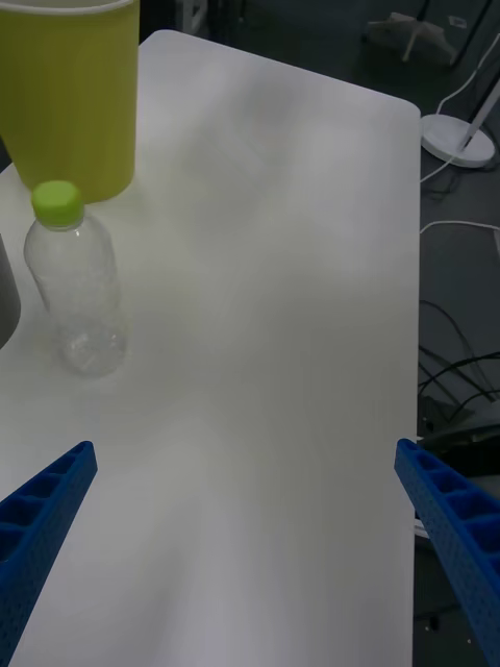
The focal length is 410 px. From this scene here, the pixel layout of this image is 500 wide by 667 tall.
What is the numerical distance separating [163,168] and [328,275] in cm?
30.5

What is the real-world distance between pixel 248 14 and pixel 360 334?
342.0 centimetres

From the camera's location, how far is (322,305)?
0.523 metres

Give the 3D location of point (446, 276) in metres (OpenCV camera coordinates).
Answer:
(0.834, -0.247, 1.717)

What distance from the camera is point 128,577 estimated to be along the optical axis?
0.329 metres

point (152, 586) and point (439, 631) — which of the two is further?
point (439, 631)

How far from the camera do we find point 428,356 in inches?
57.85

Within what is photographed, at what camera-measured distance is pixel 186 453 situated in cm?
39.1

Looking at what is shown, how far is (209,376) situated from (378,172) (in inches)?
19.97

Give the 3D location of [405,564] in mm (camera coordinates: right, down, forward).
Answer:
(143, 208, 368)

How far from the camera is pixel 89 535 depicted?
0.341 meters

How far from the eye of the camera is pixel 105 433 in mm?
390

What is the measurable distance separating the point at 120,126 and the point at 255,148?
0.876 ft

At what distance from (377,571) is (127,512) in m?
0.227

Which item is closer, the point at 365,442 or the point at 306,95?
the point at 365,442

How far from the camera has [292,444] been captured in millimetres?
413

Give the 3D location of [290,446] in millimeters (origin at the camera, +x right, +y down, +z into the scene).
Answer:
(42, 112, 412)

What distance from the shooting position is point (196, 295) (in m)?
0.499

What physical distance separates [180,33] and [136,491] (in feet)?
3.184

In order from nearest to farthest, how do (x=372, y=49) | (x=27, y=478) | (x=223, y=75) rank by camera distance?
(x=27, y=478) < (x=223, y=75) < (x=372, y=49)

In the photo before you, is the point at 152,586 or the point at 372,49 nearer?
the point at 152,586

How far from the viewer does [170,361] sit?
444mm

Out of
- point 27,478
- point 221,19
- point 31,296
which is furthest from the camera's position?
point 221,19
